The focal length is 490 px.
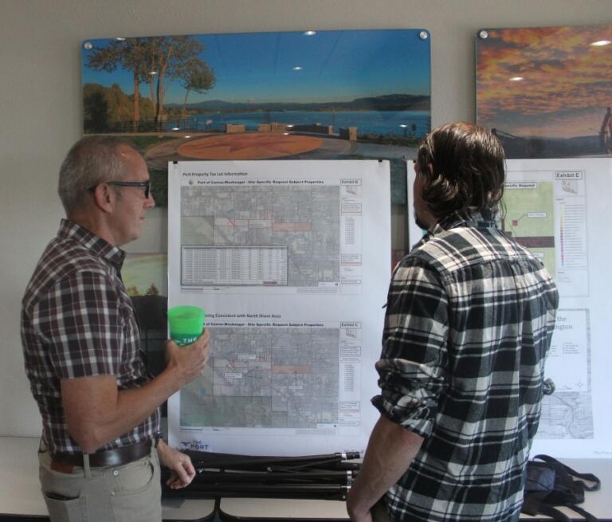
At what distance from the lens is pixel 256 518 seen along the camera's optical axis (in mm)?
1447

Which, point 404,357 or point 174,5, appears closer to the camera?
point 404,357

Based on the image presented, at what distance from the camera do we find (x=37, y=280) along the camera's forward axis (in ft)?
3.54

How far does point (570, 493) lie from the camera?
1479 mm

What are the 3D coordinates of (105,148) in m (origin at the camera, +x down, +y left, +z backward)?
(-0.28, 0.50, -1.21)

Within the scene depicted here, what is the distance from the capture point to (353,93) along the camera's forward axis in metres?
1.78

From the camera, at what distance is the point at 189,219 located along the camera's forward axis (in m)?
1.81

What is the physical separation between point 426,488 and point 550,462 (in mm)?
937

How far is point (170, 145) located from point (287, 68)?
1.70 ft

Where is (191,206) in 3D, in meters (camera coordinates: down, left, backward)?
(-0.20, 0.42, -1.81)

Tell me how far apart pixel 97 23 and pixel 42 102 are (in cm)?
37

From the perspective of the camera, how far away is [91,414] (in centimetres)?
101

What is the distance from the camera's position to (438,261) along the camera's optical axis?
2.95ft

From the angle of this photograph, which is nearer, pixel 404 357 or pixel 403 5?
pixel 404 357

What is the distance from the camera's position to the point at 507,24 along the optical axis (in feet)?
5.84

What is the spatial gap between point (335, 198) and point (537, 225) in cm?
74

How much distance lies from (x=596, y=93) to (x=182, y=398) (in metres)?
1.87

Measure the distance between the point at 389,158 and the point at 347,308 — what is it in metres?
0.57

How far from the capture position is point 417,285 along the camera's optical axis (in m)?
0.90

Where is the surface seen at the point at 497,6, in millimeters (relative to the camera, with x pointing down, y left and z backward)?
(-931, -702, -1782)

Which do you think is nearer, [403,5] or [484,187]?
[484,187]
